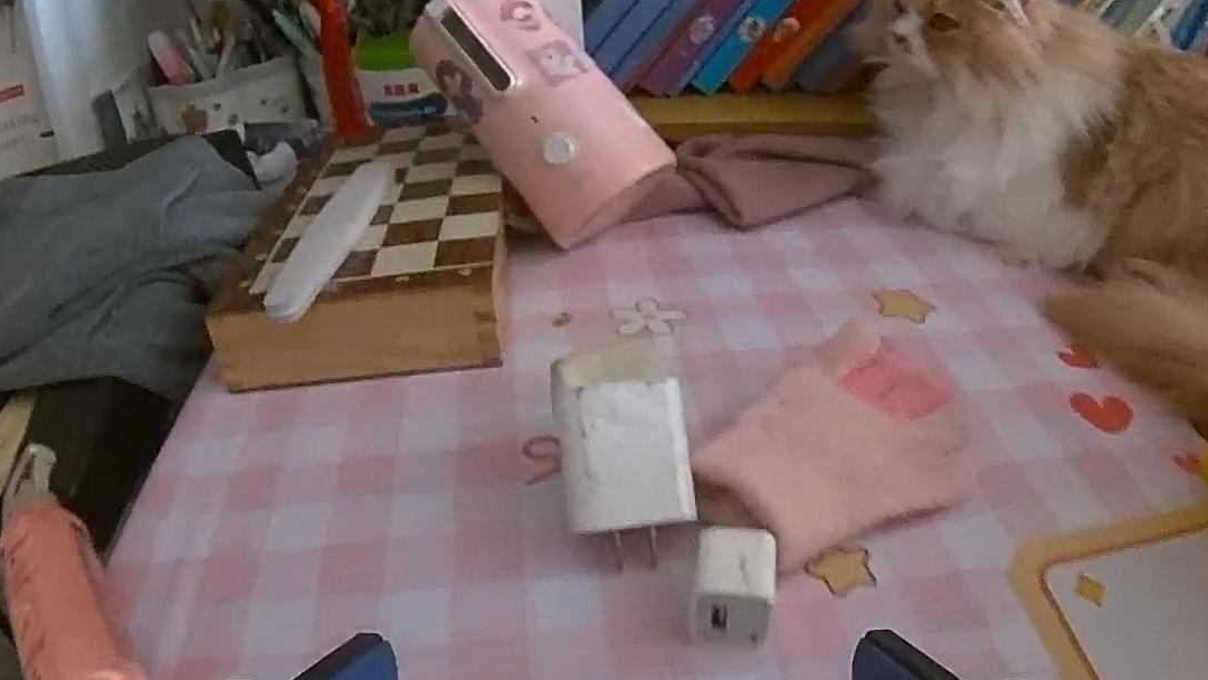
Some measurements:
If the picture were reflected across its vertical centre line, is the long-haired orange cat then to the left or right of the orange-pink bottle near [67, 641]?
left
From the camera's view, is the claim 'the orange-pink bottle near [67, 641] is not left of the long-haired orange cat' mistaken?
yes
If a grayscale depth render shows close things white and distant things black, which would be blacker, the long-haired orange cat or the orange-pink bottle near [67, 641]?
the long-haired orange cat
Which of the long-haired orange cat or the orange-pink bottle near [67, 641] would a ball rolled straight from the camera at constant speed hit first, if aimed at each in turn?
the orange-pink bottle
